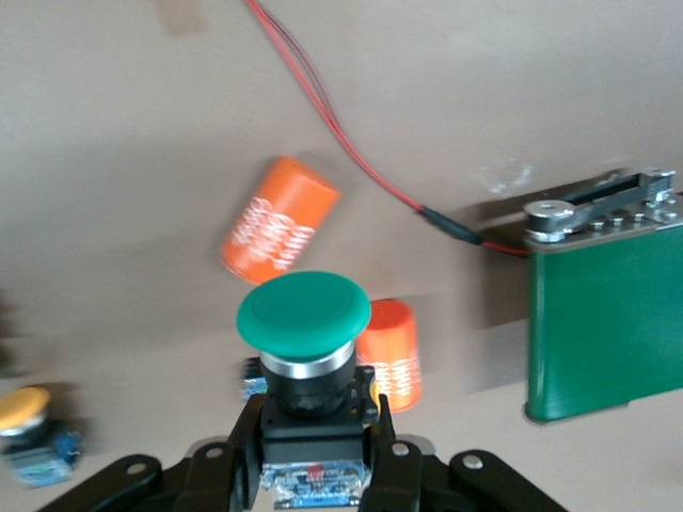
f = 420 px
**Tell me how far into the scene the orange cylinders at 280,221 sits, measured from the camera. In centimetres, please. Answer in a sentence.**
The orange cylinders at 280,221 sits about 25.9 centimetres away.

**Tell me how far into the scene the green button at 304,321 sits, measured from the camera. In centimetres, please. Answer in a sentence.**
The green button at 304,321 sits about 11.6 centimetres away.

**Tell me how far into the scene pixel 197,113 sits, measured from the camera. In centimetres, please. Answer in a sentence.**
Pixel 197,113 sits about 26.6 centimetres away.

